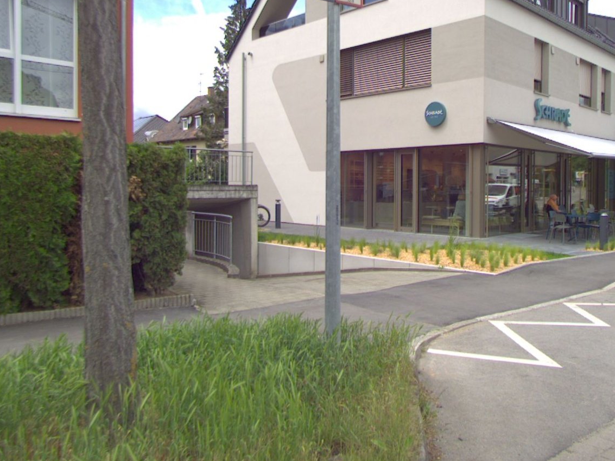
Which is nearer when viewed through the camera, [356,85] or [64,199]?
[64,199]

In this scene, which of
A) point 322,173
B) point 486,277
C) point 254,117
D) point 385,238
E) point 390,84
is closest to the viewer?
point 486,277

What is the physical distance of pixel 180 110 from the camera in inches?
2172

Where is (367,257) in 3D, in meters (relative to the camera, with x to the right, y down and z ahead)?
(1.37, 0.60, 12.30)

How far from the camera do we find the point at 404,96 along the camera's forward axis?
55.3 feet

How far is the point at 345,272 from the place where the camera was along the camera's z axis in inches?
479

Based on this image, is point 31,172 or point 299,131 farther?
point 299,131

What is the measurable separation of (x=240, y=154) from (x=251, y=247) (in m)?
9.23

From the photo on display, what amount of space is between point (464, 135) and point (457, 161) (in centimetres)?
1164

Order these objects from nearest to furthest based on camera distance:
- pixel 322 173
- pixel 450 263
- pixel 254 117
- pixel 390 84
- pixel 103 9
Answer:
1. pixel 103 9
2. pixel 450 263
3. pixel 390 84
4. pixel 322 173
5. pixel 254 117

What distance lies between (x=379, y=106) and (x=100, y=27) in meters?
15.9

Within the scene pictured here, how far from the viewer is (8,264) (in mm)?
5437

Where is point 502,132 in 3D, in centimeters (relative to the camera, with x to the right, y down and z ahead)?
(572, -277, 1549)

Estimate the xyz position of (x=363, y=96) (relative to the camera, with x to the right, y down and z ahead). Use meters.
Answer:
(1.93, -4.39, 18.08)

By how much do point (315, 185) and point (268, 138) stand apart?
3344mm

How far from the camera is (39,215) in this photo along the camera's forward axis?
551 centimetres

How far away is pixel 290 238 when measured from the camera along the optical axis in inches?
591

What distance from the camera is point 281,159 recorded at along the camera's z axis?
70.4 ft

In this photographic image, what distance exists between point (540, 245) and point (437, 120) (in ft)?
15.4

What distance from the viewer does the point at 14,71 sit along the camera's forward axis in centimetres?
921

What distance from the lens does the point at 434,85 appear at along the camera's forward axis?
52.5 ft

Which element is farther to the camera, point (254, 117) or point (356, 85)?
point (254, 117)

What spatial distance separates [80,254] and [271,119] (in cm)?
1656
